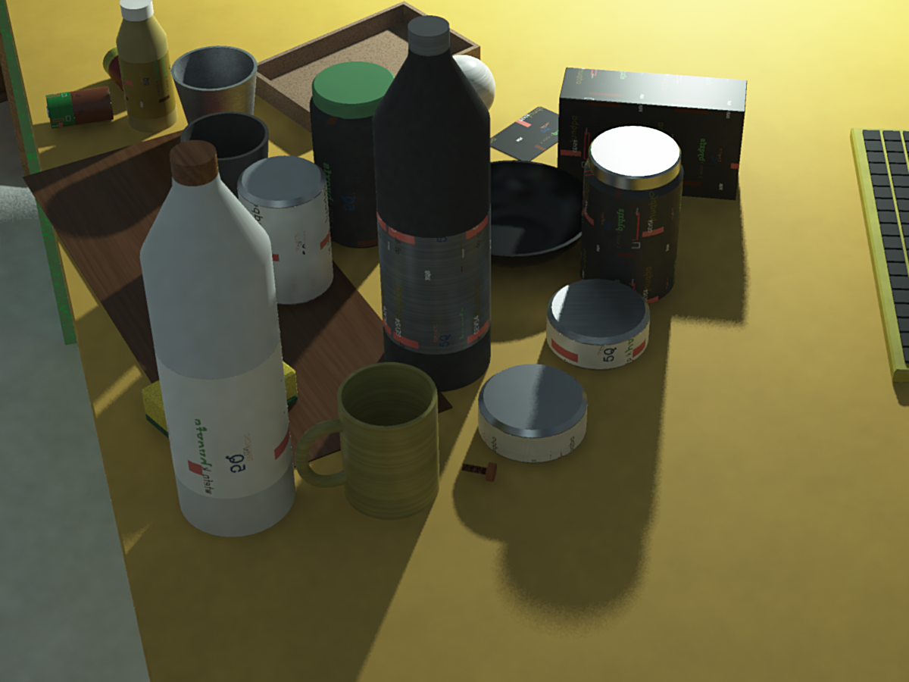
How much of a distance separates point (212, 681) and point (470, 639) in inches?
7.08

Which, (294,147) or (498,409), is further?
(294,147)

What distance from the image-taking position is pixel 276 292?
58.97 inches

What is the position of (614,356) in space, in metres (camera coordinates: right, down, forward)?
(0.130, 0.013, 1.430)

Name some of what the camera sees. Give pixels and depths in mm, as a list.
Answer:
- can [532, 413]: 1352 mm
- box [664, 109]: 1572 mm

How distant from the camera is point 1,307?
250.6 cm

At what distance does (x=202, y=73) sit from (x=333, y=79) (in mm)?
245

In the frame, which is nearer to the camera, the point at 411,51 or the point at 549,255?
the point at 411,51

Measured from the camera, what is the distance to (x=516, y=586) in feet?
4.143

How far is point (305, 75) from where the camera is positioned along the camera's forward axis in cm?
179.6

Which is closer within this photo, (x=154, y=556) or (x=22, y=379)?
(x=154, y=556)

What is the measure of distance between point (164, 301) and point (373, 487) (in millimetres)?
227

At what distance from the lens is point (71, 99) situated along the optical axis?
171.4 cm

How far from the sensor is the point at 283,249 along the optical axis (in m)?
1.468

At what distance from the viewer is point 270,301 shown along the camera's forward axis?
1.200 meters

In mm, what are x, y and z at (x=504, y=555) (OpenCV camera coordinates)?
(36, 157, 1287)

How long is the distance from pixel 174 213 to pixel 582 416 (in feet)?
1.240

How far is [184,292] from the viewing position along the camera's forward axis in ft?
3.790
